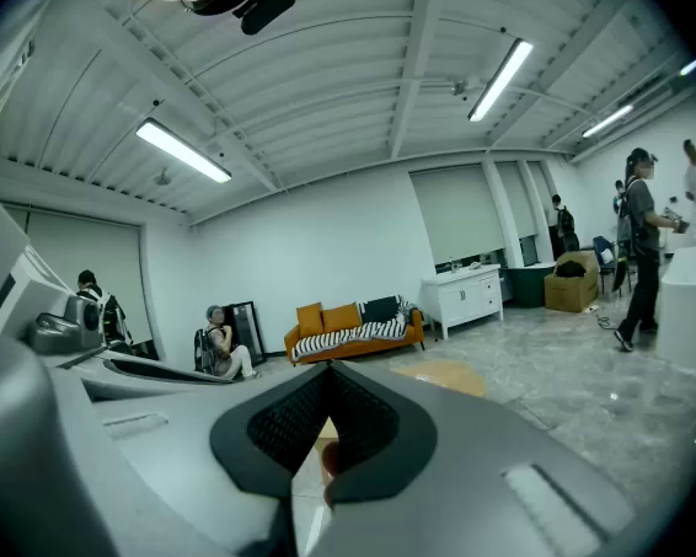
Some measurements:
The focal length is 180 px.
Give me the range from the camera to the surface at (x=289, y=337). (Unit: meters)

2.245

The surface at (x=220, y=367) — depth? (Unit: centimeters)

192.0

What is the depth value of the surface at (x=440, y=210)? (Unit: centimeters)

281.4

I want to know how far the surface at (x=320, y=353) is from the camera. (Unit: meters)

2.149

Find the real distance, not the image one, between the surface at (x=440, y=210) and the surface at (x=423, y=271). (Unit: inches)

42.0

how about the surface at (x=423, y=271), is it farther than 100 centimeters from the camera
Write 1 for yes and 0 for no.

1

